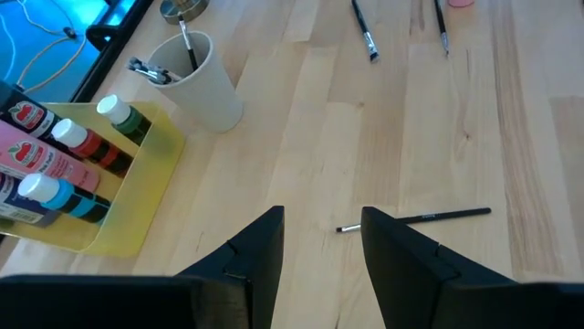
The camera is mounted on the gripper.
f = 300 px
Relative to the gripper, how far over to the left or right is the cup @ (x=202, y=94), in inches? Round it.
4 in left.

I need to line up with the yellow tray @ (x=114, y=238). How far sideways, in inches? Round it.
8 in left.

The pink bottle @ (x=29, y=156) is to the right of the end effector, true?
No.

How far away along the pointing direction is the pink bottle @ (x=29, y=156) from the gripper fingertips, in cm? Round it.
22 cm.

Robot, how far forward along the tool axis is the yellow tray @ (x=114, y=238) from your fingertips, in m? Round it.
0.17 m.

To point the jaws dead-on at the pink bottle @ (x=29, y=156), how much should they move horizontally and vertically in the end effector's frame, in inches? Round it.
12 in left; 2 in down.

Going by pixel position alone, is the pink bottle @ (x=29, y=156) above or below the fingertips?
Above.

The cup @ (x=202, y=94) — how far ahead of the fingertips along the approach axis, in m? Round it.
0.24 m.

